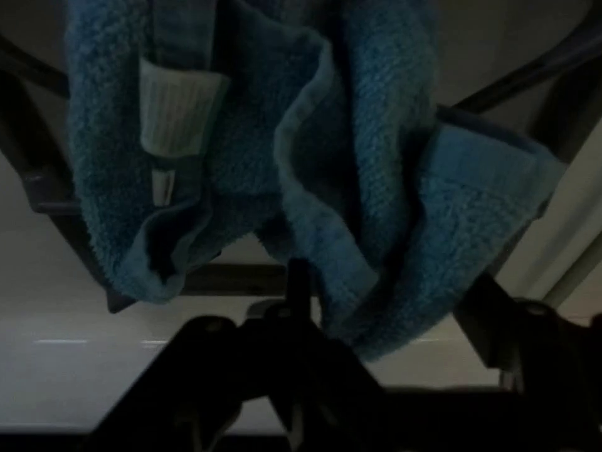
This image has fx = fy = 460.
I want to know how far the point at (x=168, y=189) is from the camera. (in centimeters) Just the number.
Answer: 17
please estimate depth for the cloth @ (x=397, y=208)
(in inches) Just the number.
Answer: 6
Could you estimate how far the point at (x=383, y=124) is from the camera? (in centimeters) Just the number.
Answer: 14
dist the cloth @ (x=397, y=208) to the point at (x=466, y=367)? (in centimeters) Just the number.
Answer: 33
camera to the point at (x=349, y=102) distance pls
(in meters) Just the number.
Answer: 0.14
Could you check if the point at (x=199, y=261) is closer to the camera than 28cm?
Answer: yes
